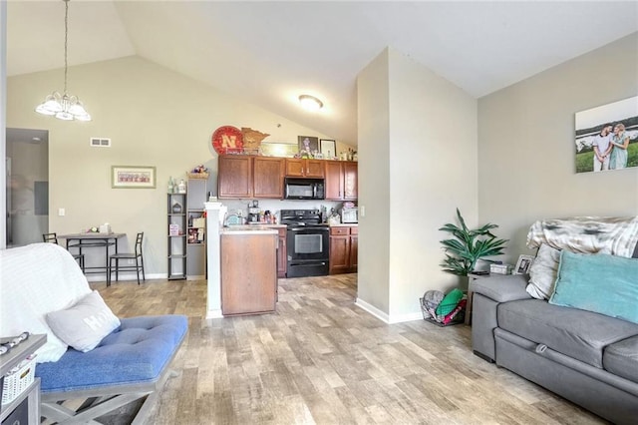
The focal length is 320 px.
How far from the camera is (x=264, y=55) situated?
13.4 feet

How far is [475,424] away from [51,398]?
210cm

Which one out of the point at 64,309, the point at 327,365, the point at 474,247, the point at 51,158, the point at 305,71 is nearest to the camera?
the point at 64,309

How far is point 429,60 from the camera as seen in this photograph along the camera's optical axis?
3326mm

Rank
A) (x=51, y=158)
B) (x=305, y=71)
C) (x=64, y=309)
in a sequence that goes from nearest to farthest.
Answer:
(x=64, y=309), (x=305, y=71), (x=51, y=158)

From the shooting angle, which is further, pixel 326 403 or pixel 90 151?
pixel 90 151

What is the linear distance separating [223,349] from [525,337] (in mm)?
2260

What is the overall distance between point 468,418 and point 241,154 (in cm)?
487

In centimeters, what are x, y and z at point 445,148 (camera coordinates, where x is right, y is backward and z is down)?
(141, -356, -72)

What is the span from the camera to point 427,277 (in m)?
3.49

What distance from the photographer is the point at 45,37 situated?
439 centimetres

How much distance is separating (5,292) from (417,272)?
10.5 ft

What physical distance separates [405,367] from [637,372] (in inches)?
49.9

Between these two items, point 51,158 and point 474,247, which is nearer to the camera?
point 474,247

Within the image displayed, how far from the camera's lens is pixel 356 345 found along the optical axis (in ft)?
9.00

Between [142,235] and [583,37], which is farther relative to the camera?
[142,235]

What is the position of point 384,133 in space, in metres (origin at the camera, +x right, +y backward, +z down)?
(0.69, -3.38, -0.84)

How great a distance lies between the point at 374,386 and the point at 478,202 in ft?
8.33

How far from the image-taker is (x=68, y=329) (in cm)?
163

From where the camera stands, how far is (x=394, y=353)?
2582mm

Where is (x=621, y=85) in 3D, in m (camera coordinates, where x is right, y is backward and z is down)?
(2.30, -2.42, -0.97)

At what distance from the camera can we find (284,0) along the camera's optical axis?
3.00 m

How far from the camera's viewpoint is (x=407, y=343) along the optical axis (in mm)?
2777
